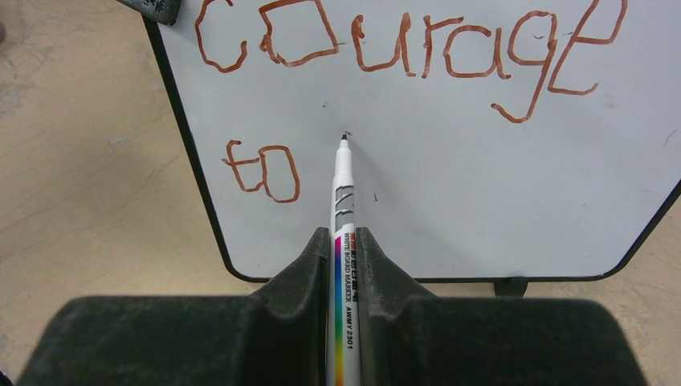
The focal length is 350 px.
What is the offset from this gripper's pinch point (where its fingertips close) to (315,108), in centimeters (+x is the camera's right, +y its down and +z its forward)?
(-1.5, -6.2, 3.1)

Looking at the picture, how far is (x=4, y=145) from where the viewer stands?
1.015ft

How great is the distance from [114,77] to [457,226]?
340 millimetres

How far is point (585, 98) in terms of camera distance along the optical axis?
175 millimetres

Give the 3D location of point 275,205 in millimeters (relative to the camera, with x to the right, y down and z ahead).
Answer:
(-46, 4, 222)

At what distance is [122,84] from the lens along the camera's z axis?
32.9 centimetres

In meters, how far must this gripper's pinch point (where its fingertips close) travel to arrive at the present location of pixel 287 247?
0.10

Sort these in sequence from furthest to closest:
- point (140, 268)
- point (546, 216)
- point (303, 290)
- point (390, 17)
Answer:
point (140, 268) > point (546, 216) > point (390, 17) > point (303, 290)

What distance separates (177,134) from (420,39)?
9.78 inches

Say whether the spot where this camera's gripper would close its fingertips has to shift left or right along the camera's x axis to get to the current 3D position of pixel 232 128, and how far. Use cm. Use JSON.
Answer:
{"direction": "left", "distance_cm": 6.0}

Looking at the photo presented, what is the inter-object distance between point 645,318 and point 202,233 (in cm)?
38.5

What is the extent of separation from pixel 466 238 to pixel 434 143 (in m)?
0.08

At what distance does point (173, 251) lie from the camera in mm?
293

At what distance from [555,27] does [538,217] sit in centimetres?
11.7

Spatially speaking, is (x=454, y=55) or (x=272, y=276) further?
(x=272, y=276)

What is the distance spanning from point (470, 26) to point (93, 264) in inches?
12.79

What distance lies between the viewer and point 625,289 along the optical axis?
300 millimetres

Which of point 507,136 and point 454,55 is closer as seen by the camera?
point 454,55

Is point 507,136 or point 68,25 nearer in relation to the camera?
point 507,136

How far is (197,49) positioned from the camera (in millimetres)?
162

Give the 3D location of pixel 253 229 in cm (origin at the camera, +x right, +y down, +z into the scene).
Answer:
(-6.3, 2.1, 23.5)

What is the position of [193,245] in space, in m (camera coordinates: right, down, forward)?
(-0.130, 0.039, 0.294)

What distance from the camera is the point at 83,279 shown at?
0.931 feet

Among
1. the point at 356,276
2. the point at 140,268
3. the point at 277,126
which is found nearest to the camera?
the point at 356,276

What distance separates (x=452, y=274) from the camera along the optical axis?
0.26 m

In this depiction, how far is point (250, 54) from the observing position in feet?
0.54

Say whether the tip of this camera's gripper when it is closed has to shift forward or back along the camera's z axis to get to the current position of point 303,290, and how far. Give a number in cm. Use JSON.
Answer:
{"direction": "back", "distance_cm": 6.9}
